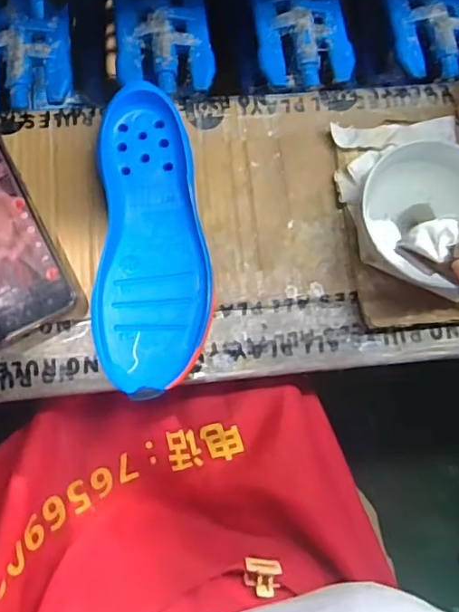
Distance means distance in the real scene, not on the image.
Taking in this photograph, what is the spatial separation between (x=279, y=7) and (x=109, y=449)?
0.459 meters

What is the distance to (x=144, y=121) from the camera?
0.409m

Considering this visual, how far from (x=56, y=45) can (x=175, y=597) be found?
47.4 cm

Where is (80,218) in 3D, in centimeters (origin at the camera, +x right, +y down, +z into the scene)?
(-12.3, -7.2, 42.1)

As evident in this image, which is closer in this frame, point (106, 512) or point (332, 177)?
point (332, 177)

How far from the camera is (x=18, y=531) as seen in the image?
0.451 metres

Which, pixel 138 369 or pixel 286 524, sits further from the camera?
pixel 286 524

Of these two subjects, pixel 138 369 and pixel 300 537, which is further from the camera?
pixel 300 537

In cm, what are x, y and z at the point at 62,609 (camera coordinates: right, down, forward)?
(-12.7, 22.2, 42.9)

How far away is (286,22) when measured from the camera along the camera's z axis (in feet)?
1.646

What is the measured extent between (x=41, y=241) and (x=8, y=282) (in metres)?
0.040

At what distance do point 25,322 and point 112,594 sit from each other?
212 mm

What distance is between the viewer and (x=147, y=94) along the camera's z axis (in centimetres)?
40.1

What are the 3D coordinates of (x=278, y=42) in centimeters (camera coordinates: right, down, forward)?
(4.9, -26.3, 50.6)

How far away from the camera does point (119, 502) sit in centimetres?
50.3

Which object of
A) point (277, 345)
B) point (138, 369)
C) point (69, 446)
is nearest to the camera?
point (138, 369)

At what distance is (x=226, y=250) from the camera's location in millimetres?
433

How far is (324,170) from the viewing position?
0.452 m

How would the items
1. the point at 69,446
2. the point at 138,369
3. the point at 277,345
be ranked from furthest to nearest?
the point at 69,446
the point at 277,345
the point at 138,369

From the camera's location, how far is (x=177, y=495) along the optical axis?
1.631ft

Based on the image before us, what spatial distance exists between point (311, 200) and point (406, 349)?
0.459 feet

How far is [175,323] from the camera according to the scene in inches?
16.05

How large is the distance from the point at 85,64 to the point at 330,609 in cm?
63.0
